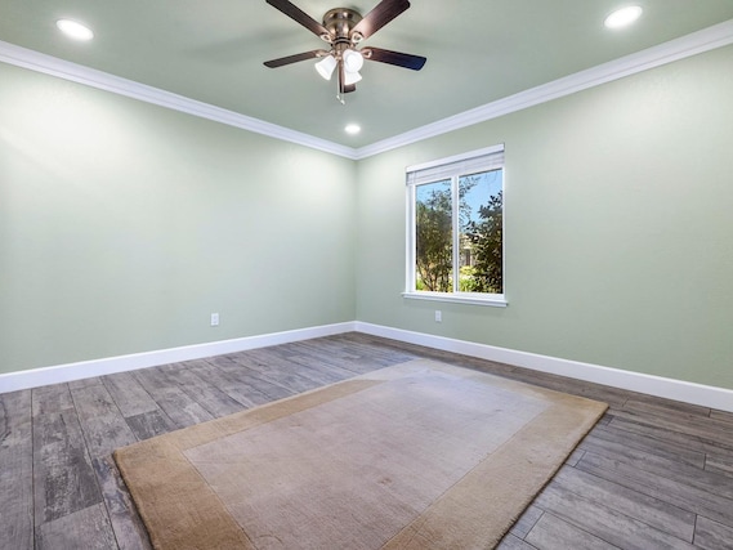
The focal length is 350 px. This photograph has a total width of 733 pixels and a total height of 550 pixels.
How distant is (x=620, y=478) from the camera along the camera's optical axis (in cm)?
164

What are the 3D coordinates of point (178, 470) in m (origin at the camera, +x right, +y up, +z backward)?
(-0.88, -0.92, -1.62)

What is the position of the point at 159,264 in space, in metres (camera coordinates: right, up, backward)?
(-2.00, 0.10, -3.32)

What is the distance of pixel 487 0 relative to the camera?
2.11 m

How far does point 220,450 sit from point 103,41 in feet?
9.61

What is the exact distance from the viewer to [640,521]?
4.51ft

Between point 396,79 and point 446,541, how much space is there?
3.16 m

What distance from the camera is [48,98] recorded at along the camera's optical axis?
2.76 meters

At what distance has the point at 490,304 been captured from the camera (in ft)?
11.8

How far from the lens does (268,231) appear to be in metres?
4.13

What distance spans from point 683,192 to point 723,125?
0.47m

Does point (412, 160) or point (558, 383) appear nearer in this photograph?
point (558, 383)

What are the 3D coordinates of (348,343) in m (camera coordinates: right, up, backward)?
(-0.23, -0.84, -4.28)

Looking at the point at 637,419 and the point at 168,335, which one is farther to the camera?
the point at 168,335

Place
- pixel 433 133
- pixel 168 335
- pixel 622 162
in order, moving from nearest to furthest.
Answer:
pixel 622 162, pixel 168 335, pixel 433 133

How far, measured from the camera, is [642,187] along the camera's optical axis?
270 cm

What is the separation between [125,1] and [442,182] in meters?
3.17

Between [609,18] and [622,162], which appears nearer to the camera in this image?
[609,18]

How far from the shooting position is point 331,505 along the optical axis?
1421mm

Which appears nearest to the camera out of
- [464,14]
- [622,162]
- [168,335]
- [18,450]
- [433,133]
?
[18,450]

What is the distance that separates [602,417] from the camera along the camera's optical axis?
2267 millimetres

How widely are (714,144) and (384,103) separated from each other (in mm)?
2572

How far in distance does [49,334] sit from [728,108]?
5.28m
